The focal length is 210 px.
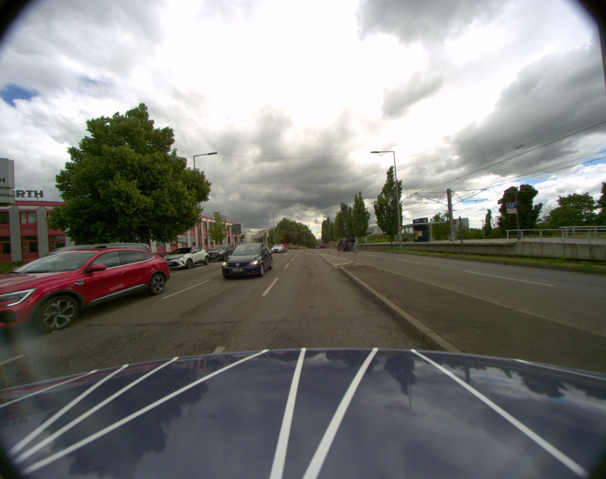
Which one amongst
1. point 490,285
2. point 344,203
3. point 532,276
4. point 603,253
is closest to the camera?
point 490,285

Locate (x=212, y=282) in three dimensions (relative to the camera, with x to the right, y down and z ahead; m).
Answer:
(-3.99, 1.77, 9.22)

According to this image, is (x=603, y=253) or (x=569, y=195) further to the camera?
(x=569, y=195)

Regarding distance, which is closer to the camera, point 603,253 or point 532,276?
point 532,276

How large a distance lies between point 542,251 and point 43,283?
24.4m

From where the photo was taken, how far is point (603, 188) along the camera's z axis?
29528 mm

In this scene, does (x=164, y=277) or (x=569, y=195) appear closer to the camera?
(x=164, y=277)

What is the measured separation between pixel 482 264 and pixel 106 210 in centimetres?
2213

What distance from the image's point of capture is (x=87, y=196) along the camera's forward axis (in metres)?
13.6

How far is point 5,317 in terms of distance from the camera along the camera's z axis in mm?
3492

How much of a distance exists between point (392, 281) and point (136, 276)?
313 inches

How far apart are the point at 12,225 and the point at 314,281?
121 feet

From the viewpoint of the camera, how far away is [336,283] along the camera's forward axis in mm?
8207

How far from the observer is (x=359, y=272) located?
32.2 feet

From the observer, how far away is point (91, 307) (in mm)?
4711

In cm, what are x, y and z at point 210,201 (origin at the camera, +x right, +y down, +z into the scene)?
(-827, -355, 1880)

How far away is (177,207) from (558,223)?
43083mm

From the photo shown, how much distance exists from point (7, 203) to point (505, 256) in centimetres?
3685

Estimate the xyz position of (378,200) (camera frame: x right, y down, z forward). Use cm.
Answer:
(910, -512, 2614)

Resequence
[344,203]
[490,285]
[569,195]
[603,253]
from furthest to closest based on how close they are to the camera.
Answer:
1. [569,195]
2. [344,203]
3. [603,253]
4. [490,285]

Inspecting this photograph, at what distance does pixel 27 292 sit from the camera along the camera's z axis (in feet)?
12.6

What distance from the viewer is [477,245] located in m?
20.3

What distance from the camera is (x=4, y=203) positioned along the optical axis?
15223 millimetres
